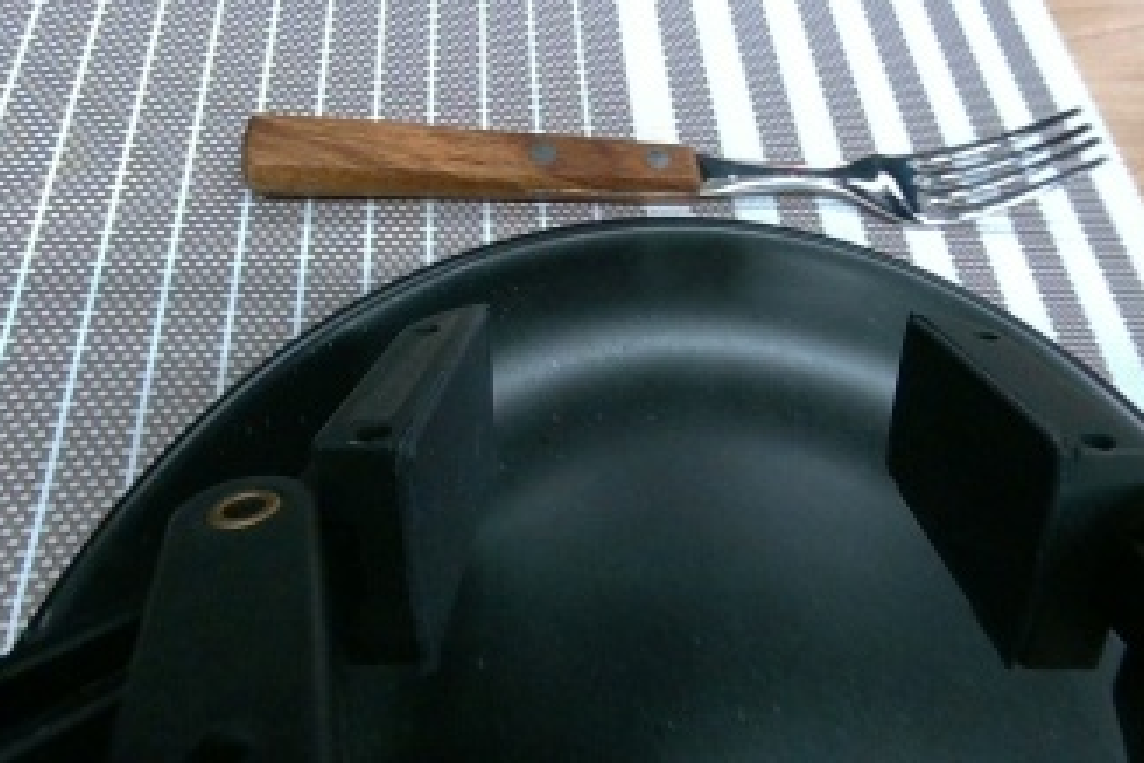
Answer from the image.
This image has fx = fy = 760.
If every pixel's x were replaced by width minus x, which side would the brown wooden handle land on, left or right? Right.
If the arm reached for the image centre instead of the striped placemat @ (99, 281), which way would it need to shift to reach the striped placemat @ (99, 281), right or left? Left.
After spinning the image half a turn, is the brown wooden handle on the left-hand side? No.
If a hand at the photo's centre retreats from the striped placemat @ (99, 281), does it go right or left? Right.
